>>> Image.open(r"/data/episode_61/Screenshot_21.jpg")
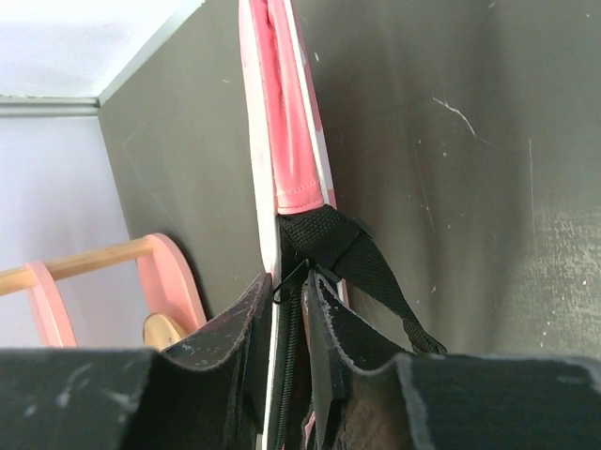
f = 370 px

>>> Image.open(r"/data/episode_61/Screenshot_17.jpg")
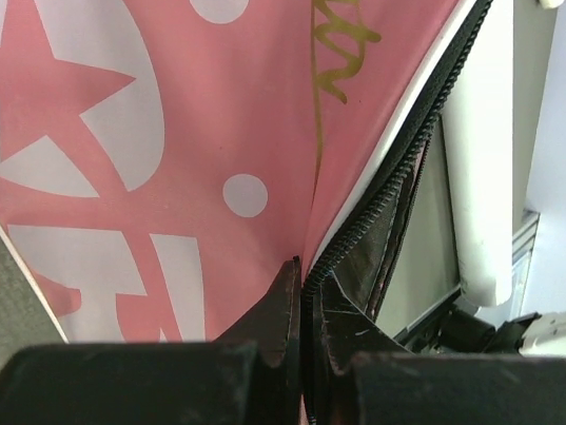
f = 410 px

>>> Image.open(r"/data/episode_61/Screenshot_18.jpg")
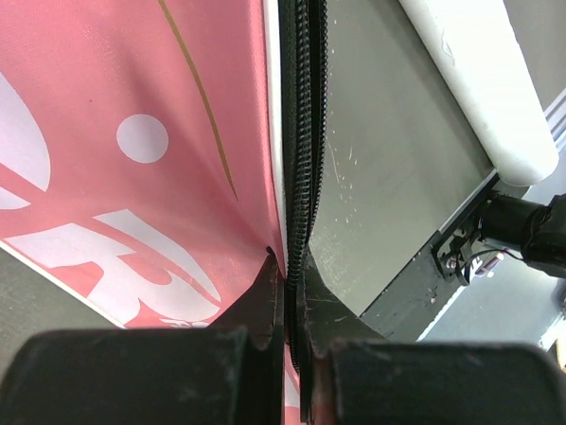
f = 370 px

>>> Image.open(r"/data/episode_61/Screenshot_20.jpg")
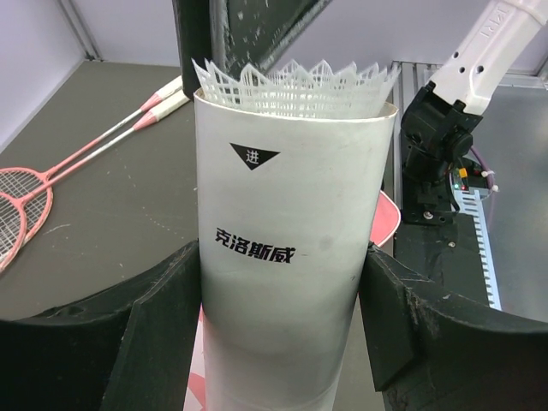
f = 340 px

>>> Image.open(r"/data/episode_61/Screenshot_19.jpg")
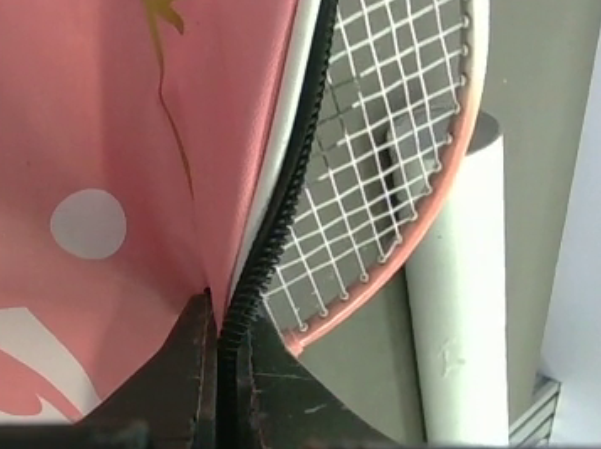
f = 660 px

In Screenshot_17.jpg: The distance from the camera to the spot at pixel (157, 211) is 8.9 inches.
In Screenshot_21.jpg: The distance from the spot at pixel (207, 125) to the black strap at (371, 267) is 14.3 inches.
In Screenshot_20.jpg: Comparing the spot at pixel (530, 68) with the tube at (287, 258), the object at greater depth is the spot at pixel (530, 68).
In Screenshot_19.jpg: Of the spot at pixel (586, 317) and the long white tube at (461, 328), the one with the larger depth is the spot at pixel (586, 317).
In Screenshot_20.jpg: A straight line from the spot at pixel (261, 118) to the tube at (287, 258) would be 1.6 inches long.
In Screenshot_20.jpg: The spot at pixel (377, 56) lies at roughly 28.3 inches from the camera.
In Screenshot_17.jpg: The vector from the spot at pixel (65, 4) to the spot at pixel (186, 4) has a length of 2.0 inches.
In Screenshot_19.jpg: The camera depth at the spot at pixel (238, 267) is 4.5 inches.
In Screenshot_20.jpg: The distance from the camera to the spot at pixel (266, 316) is 4.2 inches.
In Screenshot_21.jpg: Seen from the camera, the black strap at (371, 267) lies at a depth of 6.4 inches.
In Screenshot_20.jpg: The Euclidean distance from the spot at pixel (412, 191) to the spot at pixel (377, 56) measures 14.5 inches.
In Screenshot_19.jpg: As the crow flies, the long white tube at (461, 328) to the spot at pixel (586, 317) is 15.0 inches.
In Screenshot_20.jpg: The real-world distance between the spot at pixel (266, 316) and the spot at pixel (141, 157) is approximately 21.7 inches.
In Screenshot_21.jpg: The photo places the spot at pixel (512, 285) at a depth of 9.8 inches.
